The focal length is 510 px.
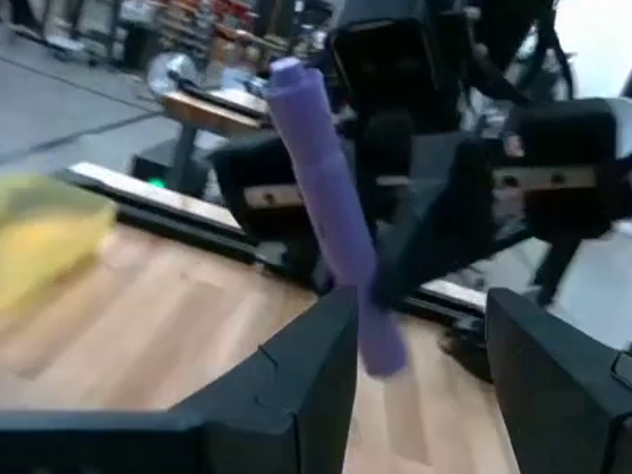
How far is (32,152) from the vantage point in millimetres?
3160

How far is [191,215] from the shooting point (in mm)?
870

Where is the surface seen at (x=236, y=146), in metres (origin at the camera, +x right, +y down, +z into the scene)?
(-0.040, -0.047, 0.270)

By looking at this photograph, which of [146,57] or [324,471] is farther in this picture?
[146,57]

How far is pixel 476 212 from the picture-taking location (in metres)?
0.224

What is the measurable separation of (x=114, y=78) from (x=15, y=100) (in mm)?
1417

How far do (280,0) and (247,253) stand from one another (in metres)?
4.226

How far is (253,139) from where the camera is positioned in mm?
273

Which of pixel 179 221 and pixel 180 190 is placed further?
pixel 180 190

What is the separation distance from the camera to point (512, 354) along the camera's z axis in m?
0.087

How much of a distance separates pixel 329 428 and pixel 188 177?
6.446ft

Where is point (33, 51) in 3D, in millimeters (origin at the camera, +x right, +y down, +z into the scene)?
(-2649, -1769, 5188)

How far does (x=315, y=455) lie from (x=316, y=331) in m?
0.021

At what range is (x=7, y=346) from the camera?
49.7cm

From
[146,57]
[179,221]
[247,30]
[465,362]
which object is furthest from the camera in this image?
[146,57]

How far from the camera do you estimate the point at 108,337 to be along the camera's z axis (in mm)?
548

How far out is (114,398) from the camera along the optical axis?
1.550 feet

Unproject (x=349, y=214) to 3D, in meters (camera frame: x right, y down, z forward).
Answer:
(0.012, -0.008, 0.181)

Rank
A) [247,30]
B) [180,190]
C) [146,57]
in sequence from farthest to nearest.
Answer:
[146,57] > [247,30] > [180,190]

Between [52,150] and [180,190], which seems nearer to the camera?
[180,190]

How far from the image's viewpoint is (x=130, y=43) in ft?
17.467

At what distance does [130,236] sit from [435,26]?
629mm

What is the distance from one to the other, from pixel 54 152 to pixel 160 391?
3183 mm
